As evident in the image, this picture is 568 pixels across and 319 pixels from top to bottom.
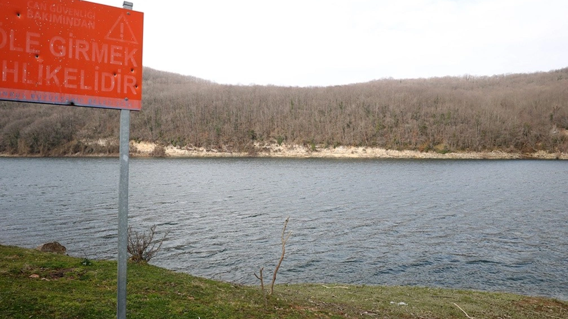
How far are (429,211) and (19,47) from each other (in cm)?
3556

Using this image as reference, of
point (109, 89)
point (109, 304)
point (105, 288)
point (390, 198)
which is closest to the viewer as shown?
point (109, 89)

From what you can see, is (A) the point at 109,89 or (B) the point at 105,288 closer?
(A) the point at 109,89

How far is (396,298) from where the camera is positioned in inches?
495

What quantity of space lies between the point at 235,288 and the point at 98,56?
7.38 m

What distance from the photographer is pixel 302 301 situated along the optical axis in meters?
10.1

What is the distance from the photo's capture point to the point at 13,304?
20.3 ft

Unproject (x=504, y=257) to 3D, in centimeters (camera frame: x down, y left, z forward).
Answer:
(524, -1172, 2134)

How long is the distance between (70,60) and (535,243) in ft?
90.5

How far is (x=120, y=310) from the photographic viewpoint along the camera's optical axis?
4.81m

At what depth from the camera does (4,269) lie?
8.47 meters

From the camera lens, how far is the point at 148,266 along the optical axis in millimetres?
11249

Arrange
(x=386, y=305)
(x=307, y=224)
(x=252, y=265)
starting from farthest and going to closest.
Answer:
(x=307, y=224), (x=252, y=265), (x=386, y=305)

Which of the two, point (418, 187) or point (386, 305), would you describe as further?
point (418, 187)

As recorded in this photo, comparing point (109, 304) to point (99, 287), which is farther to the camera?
point (99, 287)

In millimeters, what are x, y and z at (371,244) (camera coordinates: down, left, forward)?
(5052, -5146, 23116)

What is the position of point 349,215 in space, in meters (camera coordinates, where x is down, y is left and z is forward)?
(4.67, -5.42, 32.74)

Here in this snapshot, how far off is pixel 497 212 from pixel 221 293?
108 ft

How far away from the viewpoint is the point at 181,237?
23253 mm

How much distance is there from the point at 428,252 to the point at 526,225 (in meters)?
12.9

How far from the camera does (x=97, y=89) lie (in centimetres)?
456

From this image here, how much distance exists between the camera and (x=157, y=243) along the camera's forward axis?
847 inches

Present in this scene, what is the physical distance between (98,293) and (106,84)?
4.91m
